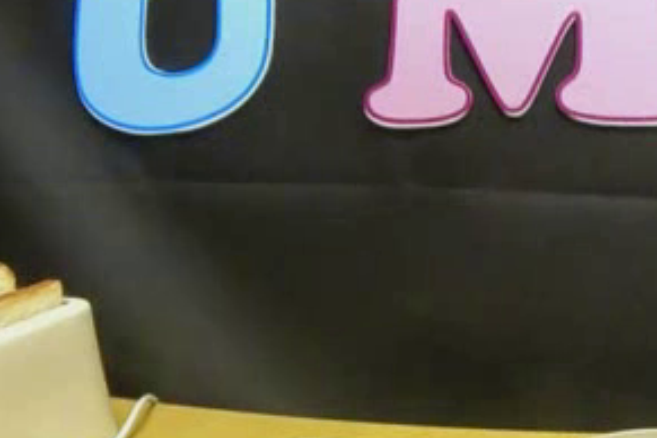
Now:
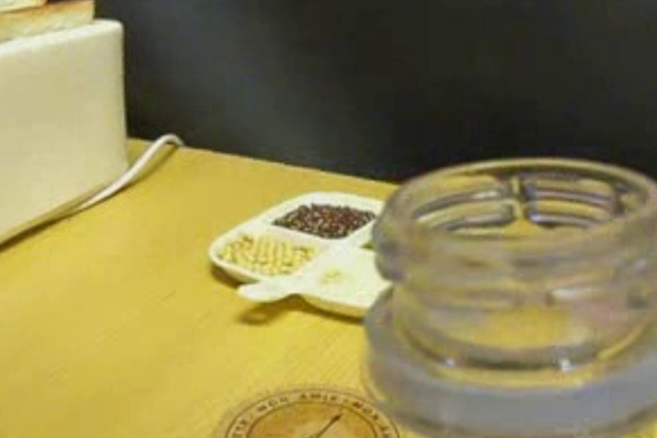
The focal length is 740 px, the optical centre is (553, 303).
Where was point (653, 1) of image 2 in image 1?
[550, 215]
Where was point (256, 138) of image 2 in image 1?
[226, 390]
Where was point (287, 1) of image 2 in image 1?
[230, 254]
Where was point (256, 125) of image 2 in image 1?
[224, 377]
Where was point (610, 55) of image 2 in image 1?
[523, 270]
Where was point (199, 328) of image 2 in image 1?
out of view
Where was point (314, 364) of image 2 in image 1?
out of view
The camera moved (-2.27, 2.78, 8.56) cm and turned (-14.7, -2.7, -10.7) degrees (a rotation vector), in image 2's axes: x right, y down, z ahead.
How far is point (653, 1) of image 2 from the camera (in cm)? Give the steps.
Same point in image 1: (550, 215)
Lens distortion: too large to triangulate
Depth ≈ 61.8 cm
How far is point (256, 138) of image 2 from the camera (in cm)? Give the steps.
Same point in image 1: (226, 390)
Lens distortion: too large to triangulate
Depth ≈ 72.4 cm
